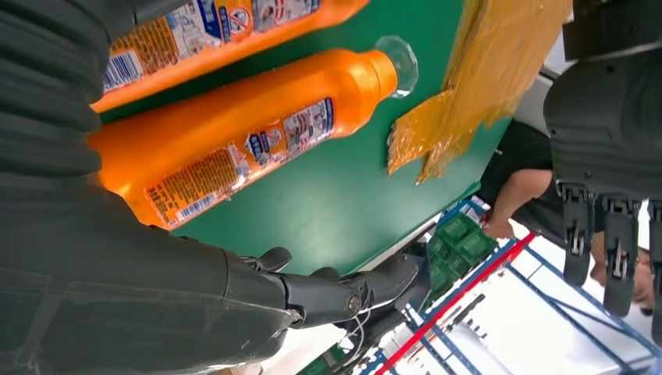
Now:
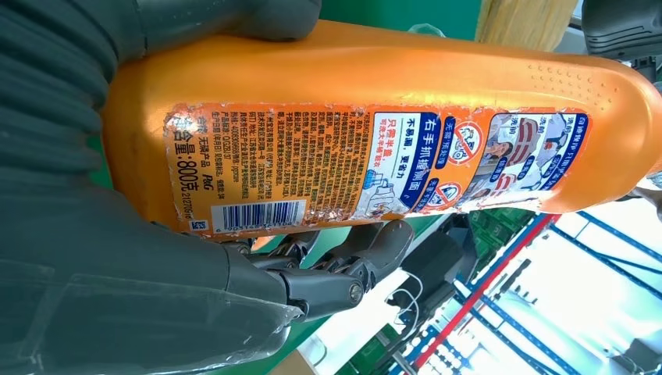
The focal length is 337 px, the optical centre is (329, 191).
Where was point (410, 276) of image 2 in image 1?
hidden
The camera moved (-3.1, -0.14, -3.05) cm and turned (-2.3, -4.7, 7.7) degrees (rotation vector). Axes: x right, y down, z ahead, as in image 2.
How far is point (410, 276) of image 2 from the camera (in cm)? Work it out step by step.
In image 1: hidden, so can't triangulate
Depth ~ 86.9 cm
